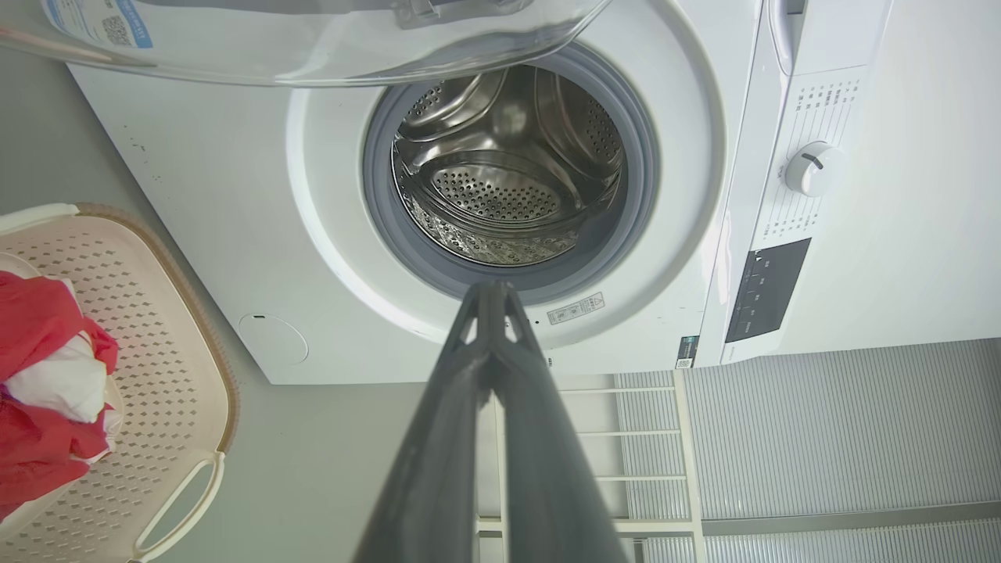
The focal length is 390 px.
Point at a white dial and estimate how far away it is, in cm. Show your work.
Location: (818, 163)
Endpoints: (802, 193), (827, 144)
Span in pixels = sqrt((827 - 802)^2 + (193 - 144)^2) = 55 px
True span ≈ 5.4 cm
Distance = focal length * true span / span in pixels = 390 * 5.4 / 55 = 38.3 cm
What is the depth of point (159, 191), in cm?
47.5
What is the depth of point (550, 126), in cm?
74.1
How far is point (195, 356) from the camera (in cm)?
42.8
